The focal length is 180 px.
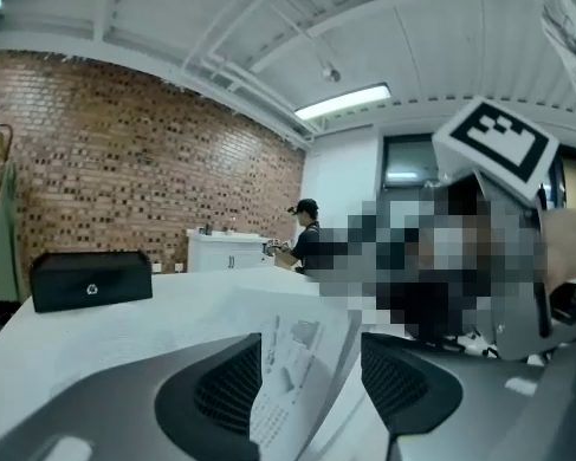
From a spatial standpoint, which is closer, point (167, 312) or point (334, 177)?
point (167, 312)

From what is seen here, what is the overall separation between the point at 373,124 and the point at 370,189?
3.484ft

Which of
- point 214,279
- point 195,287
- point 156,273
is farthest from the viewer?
point 156,273

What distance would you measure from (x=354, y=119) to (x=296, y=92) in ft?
3.265

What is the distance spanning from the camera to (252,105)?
233.1 centimetres

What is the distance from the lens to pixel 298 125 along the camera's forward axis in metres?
3.009

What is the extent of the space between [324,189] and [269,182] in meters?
0.923

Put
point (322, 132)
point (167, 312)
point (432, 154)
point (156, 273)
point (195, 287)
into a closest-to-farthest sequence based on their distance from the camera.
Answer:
point (167, 312) < point (195, 287) < point (156, 273) < point (432, 154) < point (322, 132)

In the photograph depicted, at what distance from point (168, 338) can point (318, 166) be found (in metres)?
3.207

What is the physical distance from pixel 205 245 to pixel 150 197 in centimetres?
80.5

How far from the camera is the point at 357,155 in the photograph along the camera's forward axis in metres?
2.590

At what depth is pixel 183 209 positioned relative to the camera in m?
1.954

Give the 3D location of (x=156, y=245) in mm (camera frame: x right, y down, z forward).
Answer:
(-1439, 131, 1756)

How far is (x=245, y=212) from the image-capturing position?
254.2cm

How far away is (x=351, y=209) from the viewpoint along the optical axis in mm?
2595

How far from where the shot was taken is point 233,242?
1916 mm

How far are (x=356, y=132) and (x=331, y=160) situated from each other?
1.989 ft

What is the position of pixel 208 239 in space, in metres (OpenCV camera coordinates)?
(-0.787, 0.078, 1.724)

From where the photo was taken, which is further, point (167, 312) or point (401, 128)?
point (401, 128)

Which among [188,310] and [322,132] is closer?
[188,310]

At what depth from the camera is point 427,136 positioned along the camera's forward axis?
6.851 ft

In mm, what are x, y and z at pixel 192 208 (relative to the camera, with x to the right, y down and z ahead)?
(-1131, -271, 2024)

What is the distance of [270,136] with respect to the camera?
2710 mm
